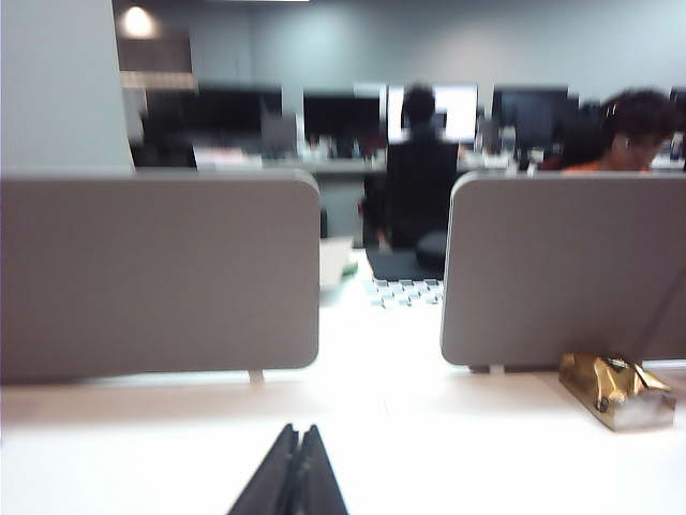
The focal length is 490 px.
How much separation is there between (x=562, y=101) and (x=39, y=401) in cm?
486.5

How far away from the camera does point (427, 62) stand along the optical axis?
189.57 inches

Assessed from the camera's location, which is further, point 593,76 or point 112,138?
point 593,76

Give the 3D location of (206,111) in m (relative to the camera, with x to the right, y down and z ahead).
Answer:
(-1.099, -1.114, 3.763)

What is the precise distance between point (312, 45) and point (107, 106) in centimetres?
302.2

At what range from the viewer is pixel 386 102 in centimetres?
419.1

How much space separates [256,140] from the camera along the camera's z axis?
415.7 cm

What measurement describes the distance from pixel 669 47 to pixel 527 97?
1.577m

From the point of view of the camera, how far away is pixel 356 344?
0.934 metres

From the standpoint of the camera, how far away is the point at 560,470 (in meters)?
0.625

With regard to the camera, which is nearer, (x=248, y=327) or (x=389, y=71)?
(x=248, y=327)

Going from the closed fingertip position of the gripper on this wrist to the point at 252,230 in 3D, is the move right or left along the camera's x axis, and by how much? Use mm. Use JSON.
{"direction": "left", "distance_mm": 130}

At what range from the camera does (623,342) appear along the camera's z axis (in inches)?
32.76

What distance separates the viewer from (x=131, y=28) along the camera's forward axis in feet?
15.712

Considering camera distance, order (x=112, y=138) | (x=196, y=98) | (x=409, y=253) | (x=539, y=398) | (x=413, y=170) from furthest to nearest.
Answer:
(x=196, y=98), (x=413, y=170), (x=112, y=138), (x=409, y=253), (x=539, y=398)

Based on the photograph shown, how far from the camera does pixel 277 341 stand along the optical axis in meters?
0.770

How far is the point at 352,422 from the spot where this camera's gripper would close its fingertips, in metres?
0.644

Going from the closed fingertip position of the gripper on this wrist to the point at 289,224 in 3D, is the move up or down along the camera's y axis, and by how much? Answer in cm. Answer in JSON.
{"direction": "up", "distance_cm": 8.2}

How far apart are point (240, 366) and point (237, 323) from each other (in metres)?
0.077

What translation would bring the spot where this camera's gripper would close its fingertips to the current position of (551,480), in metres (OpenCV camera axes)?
(0.260, 0.241, 0.512)

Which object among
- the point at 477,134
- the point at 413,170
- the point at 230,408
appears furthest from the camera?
the point at 477,134

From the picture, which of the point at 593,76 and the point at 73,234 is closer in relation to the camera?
the point at 73,234

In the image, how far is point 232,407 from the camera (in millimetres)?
733

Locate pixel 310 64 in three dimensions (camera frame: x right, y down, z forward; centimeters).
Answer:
(-38.8, -190.7, 488.3)

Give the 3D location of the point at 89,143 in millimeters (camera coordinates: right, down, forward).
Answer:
(-1115, -484, 2104)

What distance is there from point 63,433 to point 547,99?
4.783 m

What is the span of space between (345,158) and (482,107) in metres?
1.388
